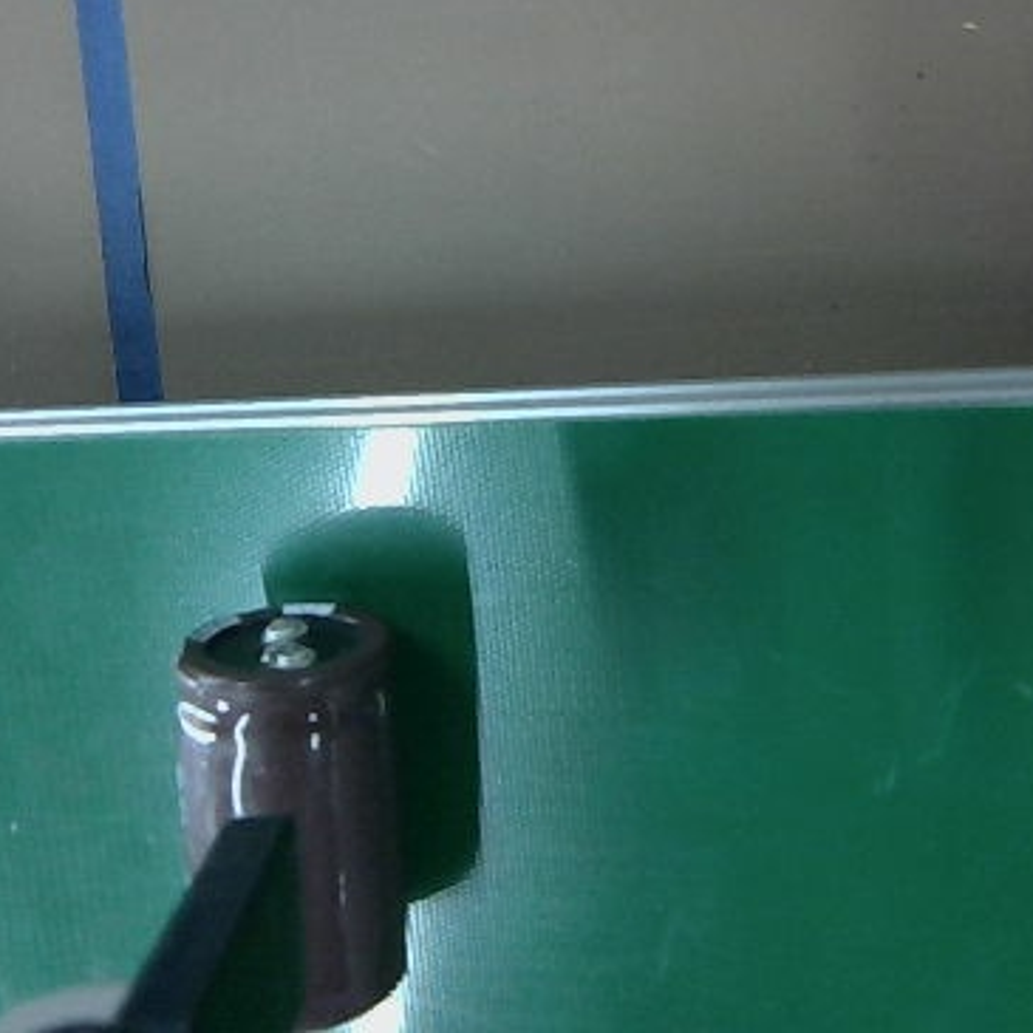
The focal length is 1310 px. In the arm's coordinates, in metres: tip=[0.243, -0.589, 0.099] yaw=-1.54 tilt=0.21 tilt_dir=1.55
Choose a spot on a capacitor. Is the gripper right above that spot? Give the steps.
Capacitor: pixel (284, 686)
Going straight down, the gripper lands at: (715, 735)
Error right in the image ≈ -0.057 m
Error up in the image ≈ 0.013 m
Image right, in the arm's axes = (cos(yaw), sin(yaw)) = (cos(-1.54), sin(-1.54)) = (0.031, -1.000)
Image up, in the arm's axes = (-sin(yaw), cos(yaw)) = (1.000, 0.031)
Move = error right * image right + error up * image up = -0.057 * (0.031, -1.000) + 0.013 * (1.000, 0.031) = (0.011, 0.057) m
New position = tip + move = (0.243, -0.589) + (0.011, 0.057) = (0.254, -0.532) m
Length of the move = sqrt(0.011^2 + 0.057^2) = 0.058 m
Lined up (within 0.02 m)? 0.058 >= 0.02, so no
